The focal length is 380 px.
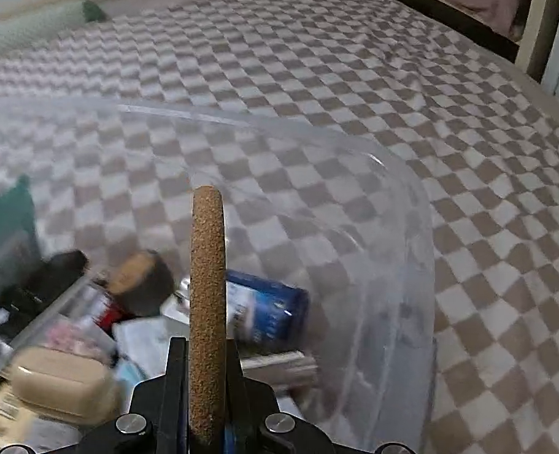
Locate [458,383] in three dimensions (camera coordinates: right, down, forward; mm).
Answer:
(170, 136, 299)

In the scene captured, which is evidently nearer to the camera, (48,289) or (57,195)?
(48,289)

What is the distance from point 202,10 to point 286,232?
2.611 ft

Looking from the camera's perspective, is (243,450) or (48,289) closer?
(243,450)

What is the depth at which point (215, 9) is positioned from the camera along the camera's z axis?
896mm

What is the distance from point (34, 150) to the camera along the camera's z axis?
50.7 centimetres

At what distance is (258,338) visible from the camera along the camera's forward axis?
252 millimetres

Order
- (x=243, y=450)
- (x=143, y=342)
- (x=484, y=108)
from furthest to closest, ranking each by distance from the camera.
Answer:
(x=484, y=108) → (x=143, y=342) → (x=243, y=450)

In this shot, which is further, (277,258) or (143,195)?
(143,195)

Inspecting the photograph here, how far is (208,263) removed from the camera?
0.084m

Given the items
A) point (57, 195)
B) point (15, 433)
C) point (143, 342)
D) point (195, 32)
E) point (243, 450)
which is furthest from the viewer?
point (195, 32)

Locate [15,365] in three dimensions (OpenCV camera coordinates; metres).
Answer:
(-0.165, 0.088, 0.187)

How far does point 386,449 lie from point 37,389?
210 millimetres

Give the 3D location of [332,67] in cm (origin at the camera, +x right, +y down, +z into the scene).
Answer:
(11.3, -30.7, 68.7)

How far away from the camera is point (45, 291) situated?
28.8cm

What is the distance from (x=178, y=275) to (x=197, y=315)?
0.303 meters

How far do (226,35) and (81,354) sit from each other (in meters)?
0.761

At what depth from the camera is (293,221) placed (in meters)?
0.425

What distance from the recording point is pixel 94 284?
1.005 feet

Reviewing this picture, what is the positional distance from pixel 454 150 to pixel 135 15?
88.5 centimetres

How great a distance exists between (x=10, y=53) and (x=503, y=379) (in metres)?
1.233

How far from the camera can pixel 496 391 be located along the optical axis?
288 mm

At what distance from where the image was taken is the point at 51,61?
2.419 feet
